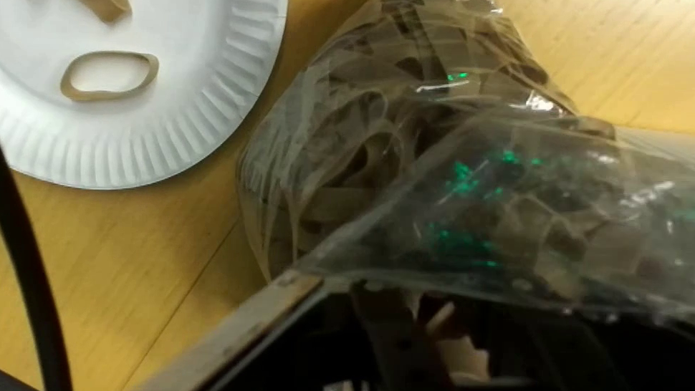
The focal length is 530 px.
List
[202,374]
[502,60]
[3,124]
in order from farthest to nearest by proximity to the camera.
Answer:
[3,124] > [502,60] > [202,374]

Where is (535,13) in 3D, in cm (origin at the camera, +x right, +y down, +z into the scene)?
(9.4, -9.1, 27.1)

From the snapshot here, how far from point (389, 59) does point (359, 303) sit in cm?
11.1

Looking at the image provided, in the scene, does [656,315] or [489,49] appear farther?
[489,49]

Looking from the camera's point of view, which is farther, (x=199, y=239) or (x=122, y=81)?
(x=199, y=239)

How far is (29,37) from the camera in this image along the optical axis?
0.948 ft

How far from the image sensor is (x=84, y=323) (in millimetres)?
362

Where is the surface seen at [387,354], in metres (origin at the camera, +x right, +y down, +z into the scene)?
(0.007, 0.028, 0.093)

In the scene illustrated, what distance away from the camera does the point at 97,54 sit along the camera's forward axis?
290 millimetres

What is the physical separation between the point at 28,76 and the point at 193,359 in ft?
0.893

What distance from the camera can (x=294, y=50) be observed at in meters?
0.282

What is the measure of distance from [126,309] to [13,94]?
153 millimetres

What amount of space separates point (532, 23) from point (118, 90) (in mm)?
227

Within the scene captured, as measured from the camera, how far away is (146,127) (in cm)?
30.1

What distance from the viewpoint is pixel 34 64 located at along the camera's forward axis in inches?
11.61

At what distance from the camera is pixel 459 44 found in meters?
0.194

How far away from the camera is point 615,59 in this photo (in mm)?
276

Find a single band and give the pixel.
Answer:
[70,84]
